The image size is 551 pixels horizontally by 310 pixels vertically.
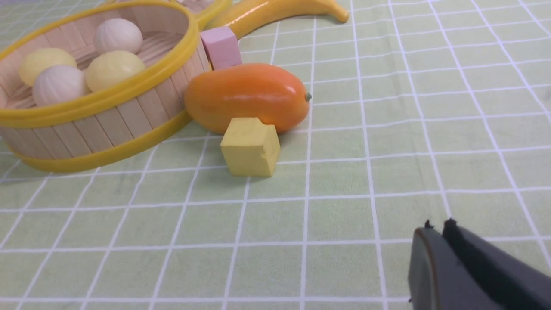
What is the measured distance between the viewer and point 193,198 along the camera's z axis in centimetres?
30.5

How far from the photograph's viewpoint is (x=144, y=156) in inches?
13.91

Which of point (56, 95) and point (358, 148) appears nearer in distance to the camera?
point (358, 148)

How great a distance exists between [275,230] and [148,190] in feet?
0.39

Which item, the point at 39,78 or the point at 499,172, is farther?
the point at 39,78

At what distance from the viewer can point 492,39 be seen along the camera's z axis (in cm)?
39.0

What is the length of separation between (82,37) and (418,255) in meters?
0.49

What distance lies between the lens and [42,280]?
0.27 meters

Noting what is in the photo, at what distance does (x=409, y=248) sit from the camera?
0.793 feet

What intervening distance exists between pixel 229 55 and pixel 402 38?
0.618ft

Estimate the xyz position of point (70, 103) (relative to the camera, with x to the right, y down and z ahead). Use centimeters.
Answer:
(-16.9, -4.6, 31.1)

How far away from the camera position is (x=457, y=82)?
352mm

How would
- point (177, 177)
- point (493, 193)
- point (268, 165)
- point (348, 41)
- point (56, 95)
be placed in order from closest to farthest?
point (493, 193)
point (268, 165)
point (177, 177)
point (56, 95)
point (348, 41)

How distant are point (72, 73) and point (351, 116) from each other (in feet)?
0.85

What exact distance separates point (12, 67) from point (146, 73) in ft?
0.63

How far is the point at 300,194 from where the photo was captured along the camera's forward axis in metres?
0.29

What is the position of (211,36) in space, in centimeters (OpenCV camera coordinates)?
(-7.7, -13.4, 41.9)

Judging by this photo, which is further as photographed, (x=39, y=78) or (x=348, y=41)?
(x=348, y=41)

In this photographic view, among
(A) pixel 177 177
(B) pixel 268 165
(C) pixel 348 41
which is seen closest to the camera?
(B) pixel 268 165

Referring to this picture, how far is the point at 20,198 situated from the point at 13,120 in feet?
0.22

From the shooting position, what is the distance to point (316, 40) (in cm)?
45.6

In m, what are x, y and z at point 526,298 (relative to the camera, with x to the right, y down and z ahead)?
(0.049, 0.028, 0.079)

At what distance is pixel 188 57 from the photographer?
13.99 inches
